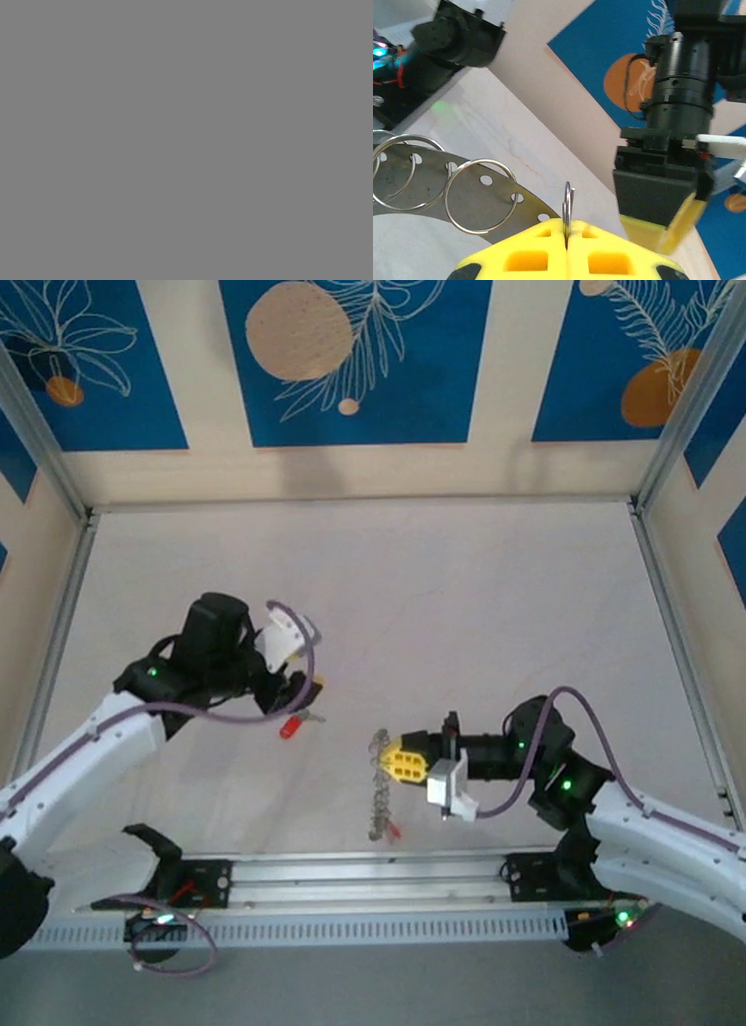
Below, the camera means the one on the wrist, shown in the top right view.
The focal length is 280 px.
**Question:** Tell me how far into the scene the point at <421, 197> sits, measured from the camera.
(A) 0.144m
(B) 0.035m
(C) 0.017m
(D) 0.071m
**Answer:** A

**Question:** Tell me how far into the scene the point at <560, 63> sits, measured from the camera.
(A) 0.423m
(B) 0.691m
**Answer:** B

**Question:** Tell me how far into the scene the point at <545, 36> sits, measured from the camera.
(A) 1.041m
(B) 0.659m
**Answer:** B

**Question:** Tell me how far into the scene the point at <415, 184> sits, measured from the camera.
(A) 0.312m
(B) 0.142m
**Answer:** B

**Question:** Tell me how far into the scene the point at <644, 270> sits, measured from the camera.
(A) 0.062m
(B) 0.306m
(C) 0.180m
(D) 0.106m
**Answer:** A

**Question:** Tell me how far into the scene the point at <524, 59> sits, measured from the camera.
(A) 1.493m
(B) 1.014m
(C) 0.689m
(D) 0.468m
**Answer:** C

